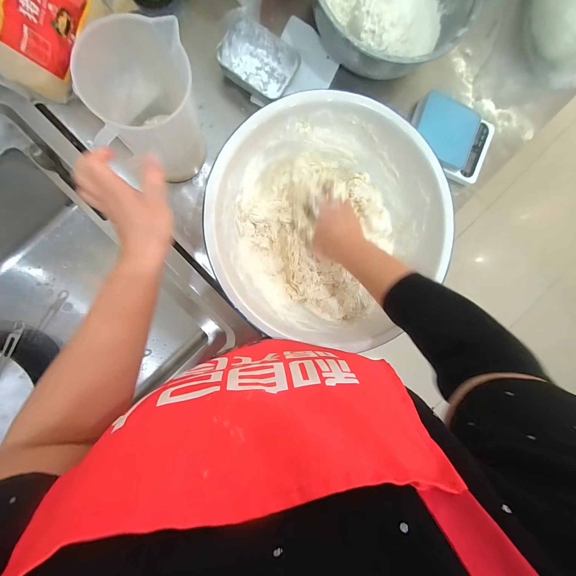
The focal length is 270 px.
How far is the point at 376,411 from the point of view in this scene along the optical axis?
185 mm

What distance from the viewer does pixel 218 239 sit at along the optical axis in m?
0.41

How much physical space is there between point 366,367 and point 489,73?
794mm

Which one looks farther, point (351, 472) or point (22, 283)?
point (22, 283)

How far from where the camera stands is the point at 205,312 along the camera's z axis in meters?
0.56

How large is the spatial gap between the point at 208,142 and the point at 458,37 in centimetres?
48.4

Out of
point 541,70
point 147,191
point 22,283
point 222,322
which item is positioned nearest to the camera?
point 147,191

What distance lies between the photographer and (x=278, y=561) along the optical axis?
13.3cm

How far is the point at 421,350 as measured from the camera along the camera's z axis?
36.3cm

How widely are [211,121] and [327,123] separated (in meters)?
0.23

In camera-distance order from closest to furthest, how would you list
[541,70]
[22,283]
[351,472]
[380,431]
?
[351,472] → [380,431] → [541,70] → [22,283]

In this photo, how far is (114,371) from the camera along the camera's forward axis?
0.29m

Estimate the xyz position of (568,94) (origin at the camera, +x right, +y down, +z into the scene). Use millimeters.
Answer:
(648, -447, 632)

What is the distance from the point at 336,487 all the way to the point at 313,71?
0.68m

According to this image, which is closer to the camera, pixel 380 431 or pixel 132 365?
pixel 380 431

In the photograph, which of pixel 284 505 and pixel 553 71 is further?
pixel 553 71

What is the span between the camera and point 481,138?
23.76 inches

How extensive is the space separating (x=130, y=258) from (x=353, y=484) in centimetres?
28.5

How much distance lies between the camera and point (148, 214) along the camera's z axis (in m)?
0.30

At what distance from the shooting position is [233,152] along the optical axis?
0.40 m

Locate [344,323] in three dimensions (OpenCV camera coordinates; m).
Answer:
(0.103, 0.065, 0.497)

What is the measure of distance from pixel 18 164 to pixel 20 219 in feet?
0.54

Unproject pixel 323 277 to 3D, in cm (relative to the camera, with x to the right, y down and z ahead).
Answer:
(6.6, -1.9, 50.8)
